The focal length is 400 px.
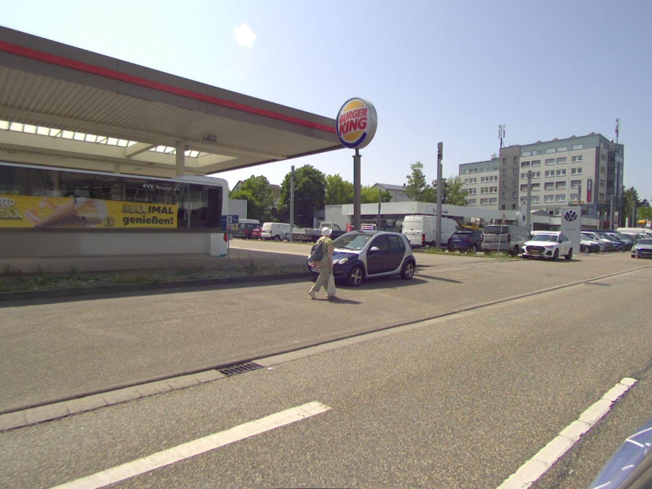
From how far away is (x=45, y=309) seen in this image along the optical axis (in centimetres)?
696

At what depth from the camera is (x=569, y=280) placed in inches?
567

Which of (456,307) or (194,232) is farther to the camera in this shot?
(194,232)

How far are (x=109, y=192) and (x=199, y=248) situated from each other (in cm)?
320

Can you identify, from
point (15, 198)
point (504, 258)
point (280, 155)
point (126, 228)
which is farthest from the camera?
point (504, 258)

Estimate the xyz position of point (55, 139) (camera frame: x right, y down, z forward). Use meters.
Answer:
(-13.64, -5.09, 19.96)

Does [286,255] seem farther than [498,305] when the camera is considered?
Yes

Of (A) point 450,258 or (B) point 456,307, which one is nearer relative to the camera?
(B) point 456,307

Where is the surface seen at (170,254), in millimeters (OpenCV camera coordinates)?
(-4976, 321, 12813)

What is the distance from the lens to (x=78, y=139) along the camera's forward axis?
20801 millimetres

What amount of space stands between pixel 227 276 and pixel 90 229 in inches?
139

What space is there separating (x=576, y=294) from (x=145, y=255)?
11879 mm

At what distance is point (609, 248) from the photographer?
38.9 metres

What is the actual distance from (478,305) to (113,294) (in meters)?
8.02

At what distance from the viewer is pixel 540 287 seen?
1253 cm

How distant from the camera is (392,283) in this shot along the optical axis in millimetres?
11877

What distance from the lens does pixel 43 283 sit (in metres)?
8.69

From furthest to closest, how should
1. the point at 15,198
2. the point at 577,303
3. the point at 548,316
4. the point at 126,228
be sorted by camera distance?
the point at 126,228
the point at 577,303
the point at 15,198
the point at 548,316

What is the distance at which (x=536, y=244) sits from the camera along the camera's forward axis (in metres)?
24.3

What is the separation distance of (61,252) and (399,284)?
876 centimetres

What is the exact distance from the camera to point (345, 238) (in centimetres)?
1262

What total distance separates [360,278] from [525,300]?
4.11m

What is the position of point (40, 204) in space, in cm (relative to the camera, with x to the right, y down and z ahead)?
(-656, -88, 911)
